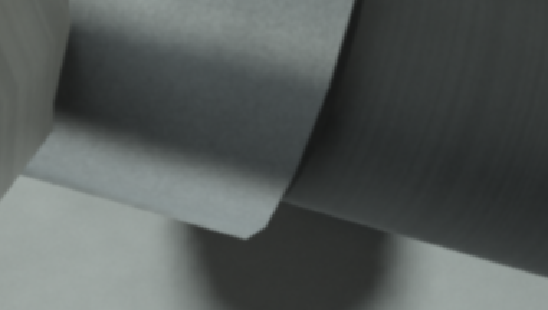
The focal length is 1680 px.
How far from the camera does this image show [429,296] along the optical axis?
0.532 metres

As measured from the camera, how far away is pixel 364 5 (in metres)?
0.252

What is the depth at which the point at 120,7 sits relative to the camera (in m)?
0.238

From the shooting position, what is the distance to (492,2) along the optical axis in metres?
0.259

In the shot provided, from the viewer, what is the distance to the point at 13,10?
8.88 inches

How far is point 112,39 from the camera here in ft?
0.785
